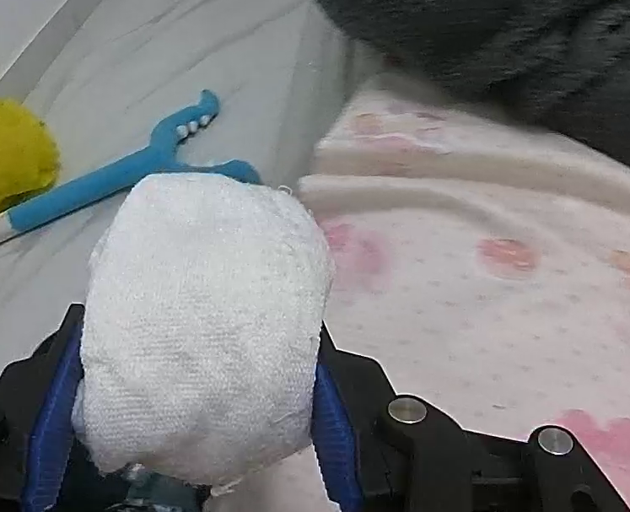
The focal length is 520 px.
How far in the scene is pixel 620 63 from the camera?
22.9 centimetres

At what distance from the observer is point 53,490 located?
0.072 meters

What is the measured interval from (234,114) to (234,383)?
0.956 metres

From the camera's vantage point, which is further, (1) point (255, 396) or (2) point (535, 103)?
(2) point (535, 103)

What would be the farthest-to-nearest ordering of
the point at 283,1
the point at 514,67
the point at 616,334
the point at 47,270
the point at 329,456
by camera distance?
1. the point at 283,1
2. the point at 47,270
3. the point at 514,67
4. the point at 616,334
5. the point at 329,456

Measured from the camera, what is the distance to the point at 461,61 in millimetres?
259

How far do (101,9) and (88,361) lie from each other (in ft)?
5.232

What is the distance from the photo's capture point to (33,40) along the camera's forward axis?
1117 millimetres

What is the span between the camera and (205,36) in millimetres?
1179

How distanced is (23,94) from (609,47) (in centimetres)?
128.8

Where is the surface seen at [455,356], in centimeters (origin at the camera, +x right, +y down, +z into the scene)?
(5.9, 4.2, 20.7)

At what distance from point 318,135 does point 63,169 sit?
0.514 m

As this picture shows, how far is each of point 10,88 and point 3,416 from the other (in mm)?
1278

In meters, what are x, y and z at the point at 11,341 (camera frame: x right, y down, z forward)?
(-0.474, 0.152, 0.723)

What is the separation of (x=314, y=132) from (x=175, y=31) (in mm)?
568

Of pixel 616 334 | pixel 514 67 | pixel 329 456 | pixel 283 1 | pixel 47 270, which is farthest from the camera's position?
pixel 283 1

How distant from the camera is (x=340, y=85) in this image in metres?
0.354

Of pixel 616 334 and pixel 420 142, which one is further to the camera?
pixel 420 142

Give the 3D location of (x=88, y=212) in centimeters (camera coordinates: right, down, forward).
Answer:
(-40.7, -7.4, 87.1)

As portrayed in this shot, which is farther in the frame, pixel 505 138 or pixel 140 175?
pixel 140 175

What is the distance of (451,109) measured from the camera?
0.279 metres

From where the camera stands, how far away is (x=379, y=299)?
0.233m

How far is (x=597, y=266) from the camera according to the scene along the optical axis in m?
0.221
